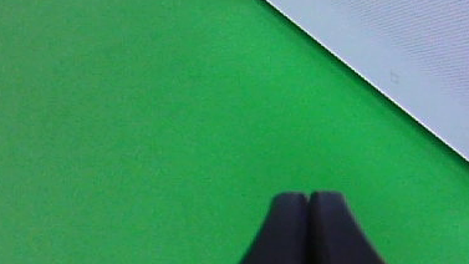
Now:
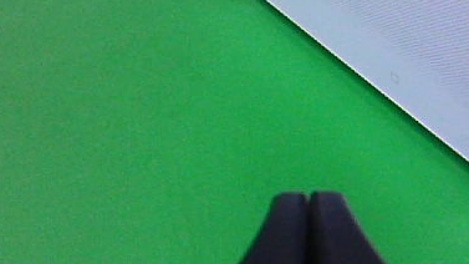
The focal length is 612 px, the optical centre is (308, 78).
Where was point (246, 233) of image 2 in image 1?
[246, 233]
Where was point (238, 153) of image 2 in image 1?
[237, 153]
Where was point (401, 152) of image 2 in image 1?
[400, 152]
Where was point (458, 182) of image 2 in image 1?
[458, 182]
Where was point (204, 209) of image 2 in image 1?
[204, 209]
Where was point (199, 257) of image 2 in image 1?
[199, 257]
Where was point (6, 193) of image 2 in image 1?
[5, 193]
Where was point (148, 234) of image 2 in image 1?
[147, 234]
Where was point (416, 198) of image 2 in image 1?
[415, 198]
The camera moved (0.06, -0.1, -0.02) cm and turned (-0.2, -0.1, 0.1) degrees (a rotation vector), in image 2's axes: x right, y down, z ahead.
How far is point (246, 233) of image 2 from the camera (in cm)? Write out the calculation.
In image 1: (246, 233)
Lens distortion: small
Corrected for the turn = (246, 233) rotated by (0.2, 0.1, -0.1) degrees = (247, 231)
Shift in y = 231 - 233 = -2 px, too small to triangulate
Depth: about 39.3 cm
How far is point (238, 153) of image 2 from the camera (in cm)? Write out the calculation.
In image 1: (237, 153)
Lens distortion: small
Corrected for the turn = (237, 153) rotated by (0.2, 0.1, -0.1) degrees = (238, 151)
Shift in y = 151 - 153 = -2 px, too small to triangulate
Depth: about 43.4 cm
